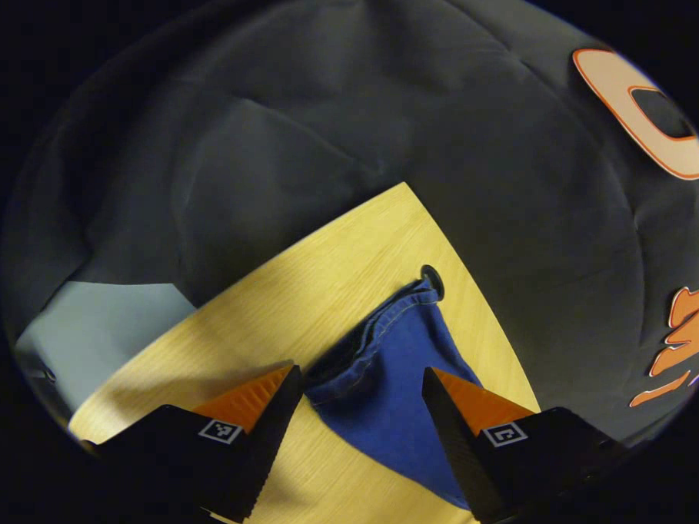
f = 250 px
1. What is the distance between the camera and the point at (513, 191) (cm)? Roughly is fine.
33 centimetres
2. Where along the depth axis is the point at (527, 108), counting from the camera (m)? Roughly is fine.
0.22 metres
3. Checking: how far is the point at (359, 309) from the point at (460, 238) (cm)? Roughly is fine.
31 centimetres
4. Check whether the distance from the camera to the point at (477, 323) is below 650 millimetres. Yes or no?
yes
